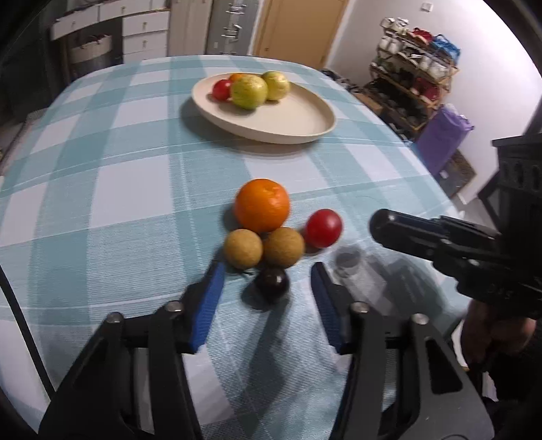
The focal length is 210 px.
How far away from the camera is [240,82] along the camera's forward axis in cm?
21.9

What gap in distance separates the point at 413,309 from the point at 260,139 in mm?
227

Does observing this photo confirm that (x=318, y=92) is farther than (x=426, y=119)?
No

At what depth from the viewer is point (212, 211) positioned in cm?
16.3

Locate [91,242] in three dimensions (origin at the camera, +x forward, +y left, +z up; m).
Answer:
(0.119, 0.138, -0.019)

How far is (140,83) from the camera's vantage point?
26.7cm

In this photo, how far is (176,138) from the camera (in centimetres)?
20.2

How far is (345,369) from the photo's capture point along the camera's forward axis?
0.116 m

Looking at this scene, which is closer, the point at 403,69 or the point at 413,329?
the point at 413,329

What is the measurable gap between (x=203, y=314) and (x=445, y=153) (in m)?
1.640

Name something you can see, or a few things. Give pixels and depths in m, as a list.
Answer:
- dark plum (271, 284): 0.122 m
- red tomato (323, 227): 0.151 m
- cream plate (308, 125): 0.271 m
- blue-and-white checked cloth (118, 187): 0.151 m
- shelf rack (416, 73): 1.006 m

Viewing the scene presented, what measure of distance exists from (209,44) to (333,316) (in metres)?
1.776

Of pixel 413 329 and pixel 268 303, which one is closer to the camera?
pixel 413 329

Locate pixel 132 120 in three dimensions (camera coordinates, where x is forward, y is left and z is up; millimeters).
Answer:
(205, 176, 125)

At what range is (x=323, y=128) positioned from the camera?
0.263 metres

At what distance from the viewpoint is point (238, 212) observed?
0.484 feet

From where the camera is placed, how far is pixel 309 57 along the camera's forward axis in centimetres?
190.0

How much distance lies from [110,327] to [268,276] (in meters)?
0.091
